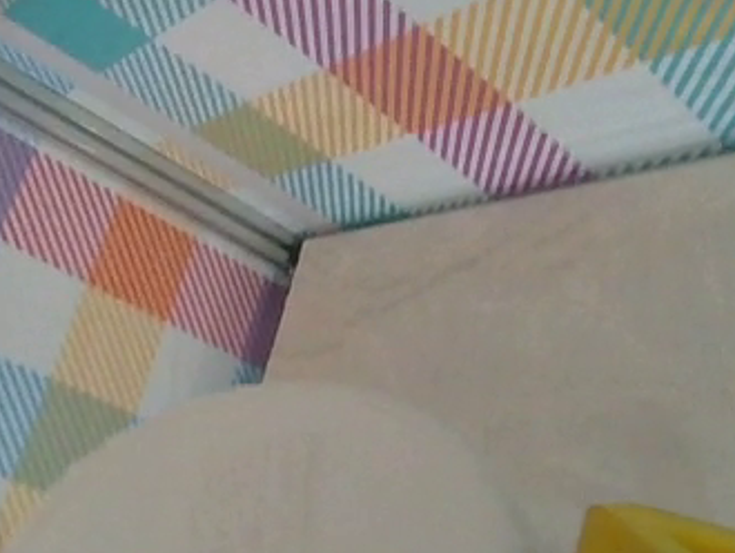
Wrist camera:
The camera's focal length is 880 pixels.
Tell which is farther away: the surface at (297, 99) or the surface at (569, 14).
The surface at (297, 99), I'd say.
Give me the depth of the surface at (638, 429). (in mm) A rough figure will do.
Estimated at 508mm.
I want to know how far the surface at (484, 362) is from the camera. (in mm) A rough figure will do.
The camera is 603mm from the surface at (484, 362).
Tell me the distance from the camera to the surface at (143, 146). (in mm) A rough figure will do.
751mm, roughly.
